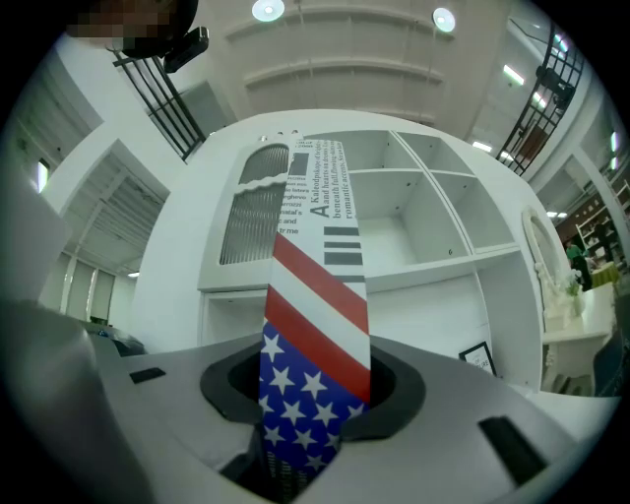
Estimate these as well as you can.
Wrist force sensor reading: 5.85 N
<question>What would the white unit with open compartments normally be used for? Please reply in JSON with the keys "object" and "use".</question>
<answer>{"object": "white shelving unit", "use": "storing and displaying things"}</answer>
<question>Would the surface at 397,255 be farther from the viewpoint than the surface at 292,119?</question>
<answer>no</answer>
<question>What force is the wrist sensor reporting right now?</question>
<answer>5.85 N</answer>
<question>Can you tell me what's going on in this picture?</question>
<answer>A gripper holds an upright item printed with stars, stripes and text in front of a white shelving unit in a bright room.</answer>
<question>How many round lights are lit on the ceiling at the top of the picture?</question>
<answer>Two</answer>
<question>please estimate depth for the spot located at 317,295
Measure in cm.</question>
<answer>7.6</answer>
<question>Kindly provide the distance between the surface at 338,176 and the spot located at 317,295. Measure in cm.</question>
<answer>9.1</answer>
